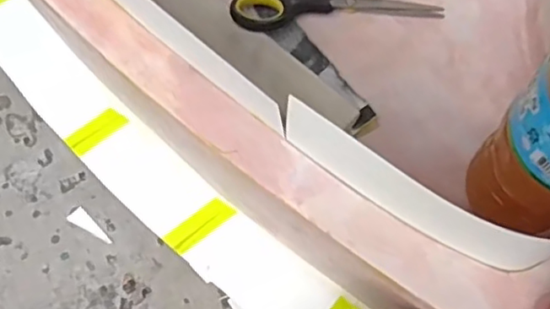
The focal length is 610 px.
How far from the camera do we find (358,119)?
14.70 inches

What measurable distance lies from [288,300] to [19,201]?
40.7 cm

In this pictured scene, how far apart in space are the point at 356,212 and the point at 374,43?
0.15 m

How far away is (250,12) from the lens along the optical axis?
401 mm

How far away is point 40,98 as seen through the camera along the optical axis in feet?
1.48

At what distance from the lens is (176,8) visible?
399mm

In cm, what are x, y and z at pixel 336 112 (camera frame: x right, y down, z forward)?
(3.8, -2.6, 37.2)

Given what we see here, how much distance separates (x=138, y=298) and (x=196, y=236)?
0.868 feet

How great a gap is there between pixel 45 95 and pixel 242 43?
0.518 feet

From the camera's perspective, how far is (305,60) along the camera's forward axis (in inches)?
15.37

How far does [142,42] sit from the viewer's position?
31.4 centimetres

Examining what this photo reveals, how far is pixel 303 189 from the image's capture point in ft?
0.94

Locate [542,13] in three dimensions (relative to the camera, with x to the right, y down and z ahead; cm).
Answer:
(17.0, -8.9, 37.1)

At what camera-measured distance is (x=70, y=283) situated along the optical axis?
2.142ft

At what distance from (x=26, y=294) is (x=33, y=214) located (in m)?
0.08

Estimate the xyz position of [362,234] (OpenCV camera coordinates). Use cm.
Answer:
(4.1, 3.6, 27.8)

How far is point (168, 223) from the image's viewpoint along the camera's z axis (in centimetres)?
41.6

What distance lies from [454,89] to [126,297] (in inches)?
16.41
